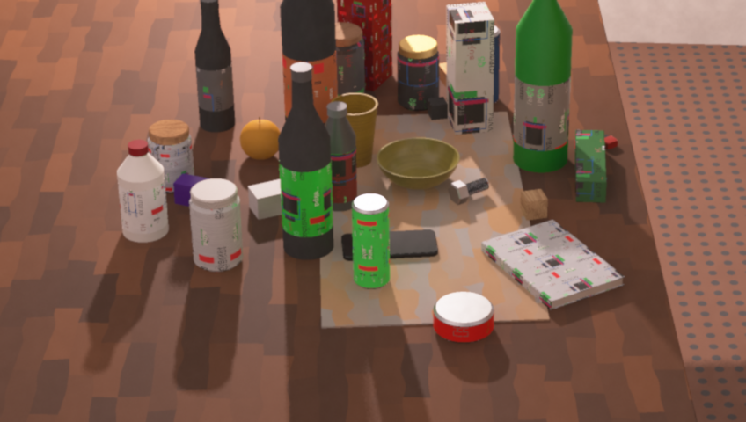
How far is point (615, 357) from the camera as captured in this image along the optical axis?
2.625 m

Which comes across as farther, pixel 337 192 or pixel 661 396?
pixel 337 192

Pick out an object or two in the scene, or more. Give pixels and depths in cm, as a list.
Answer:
- bowl [418,162]: 308.1 cm
- bolt [466,190]: 297.1 cm

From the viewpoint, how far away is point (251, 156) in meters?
3.102

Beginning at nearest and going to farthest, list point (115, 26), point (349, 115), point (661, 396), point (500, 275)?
point (661, 396)
point (500, 275)
point (349, 115)
point (115, 26)

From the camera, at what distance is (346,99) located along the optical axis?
308.8cm

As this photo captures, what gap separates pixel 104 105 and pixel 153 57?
7.77 inches

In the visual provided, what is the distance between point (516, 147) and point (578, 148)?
98 mm

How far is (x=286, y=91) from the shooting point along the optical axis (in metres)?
3.126

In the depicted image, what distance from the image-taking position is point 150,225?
9.496 feet

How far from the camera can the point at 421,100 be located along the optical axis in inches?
127.59

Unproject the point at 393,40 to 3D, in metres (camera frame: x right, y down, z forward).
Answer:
(0.038, -0.313, 3.499)

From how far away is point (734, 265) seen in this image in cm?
442.4

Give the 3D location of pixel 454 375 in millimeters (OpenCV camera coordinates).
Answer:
(110, 223, 2595)

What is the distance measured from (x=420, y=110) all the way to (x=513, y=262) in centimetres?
52.5

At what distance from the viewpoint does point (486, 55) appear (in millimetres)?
3111

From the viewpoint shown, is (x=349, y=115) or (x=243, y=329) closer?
(x=243, y=329)

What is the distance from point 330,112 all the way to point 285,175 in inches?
6.26
